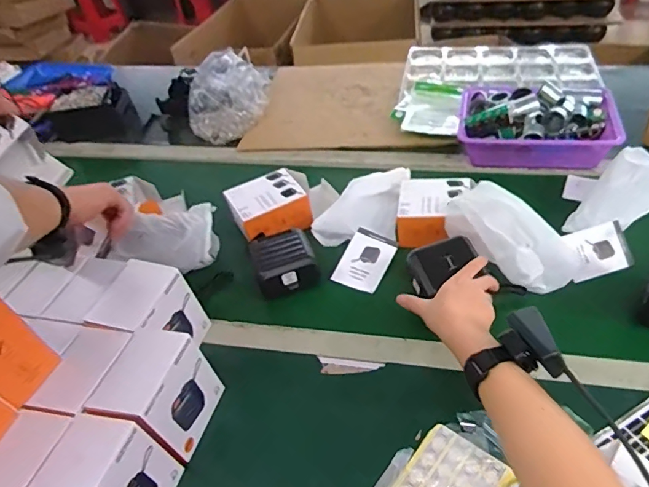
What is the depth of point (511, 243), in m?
0.61
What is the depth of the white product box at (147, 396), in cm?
49.7
